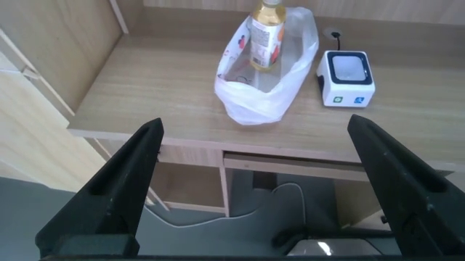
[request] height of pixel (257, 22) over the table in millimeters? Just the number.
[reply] 121
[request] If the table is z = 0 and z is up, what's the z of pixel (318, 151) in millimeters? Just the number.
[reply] 0
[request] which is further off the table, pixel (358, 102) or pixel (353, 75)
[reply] pixel (353, 75)
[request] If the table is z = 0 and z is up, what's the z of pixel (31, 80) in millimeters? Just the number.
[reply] 86
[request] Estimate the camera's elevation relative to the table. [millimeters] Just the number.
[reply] 411
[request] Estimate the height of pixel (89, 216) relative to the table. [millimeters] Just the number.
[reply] 336
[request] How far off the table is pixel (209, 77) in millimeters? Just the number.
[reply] 0
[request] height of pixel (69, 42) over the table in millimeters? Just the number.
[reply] 88
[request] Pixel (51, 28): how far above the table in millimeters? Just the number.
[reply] 132
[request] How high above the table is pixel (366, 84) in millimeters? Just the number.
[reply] 58
